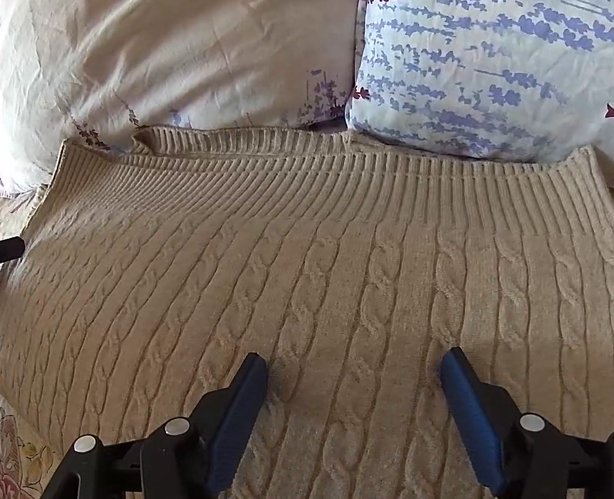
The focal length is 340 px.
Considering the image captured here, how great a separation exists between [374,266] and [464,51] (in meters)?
0.12

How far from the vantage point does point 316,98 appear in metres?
0.21

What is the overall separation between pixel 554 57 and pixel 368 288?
5.80 inches

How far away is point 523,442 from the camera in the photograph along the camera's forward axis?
57mm

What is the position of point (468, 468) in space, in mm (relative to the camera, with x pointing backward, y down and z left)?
(-82, 69, -49)

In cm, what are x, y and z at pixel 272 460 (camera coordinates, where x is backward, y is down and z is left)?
(-9.8, 6.9, 1.4)

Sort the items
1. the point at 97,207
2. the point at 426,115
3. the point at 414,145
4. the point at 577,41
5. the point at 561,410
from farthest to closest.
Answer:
1. the point at 97,207
2. the point at 414,145
3. the point at 426,115
4. the point at 577,41
5. the point at 561,410

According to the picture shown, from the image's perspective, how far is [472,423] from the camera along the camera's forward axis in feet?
0.25

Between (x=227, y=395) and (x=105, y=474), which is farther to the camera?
(x=227, y=395)

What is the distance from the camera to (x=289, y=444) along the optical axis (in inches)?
3.97

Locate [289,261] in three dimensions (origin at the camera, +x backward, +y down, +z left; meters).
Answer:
(-0.153, 0.005, 0.008)

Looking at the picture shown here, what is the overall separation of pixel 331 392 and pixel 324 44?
19.7 cm

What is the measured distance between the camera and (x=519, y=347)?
10.2 centimetres

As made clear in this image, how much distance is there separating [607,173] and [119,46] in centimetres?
32.0

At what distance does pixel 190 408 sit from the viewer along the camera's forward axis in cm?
11.5

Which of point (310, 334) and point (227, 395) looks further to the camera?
point (310, 334)

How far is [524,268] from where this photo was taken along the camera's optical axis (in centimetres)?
12.3

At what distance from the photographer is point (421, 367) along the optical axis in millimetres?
108

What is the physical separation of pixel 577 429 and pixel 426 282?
84 mm

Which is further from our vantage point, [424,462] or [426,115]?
[426,115]

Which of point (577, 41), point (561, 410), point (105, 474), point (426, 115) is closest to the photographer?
point (105, 474)

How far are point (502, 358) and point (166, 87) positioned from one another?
25.0 cm

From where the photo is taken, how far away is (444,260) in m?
0.14
